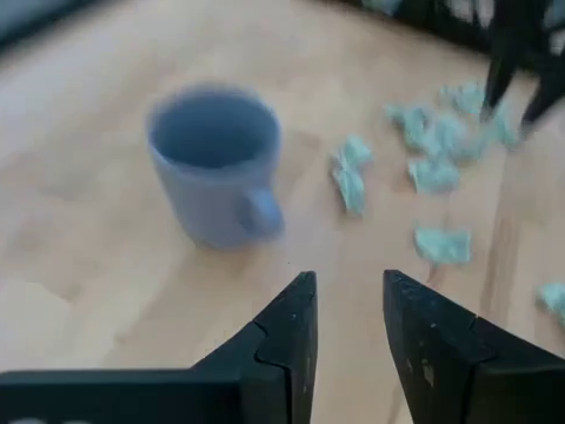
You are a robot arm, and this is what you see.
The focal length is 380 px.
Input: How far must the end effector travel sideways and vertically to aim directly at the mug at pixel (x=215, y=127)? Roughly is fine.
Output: left 3 inches, then up 1 inch
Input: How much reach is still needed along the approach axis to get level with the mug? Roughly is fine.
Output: about 8 inches
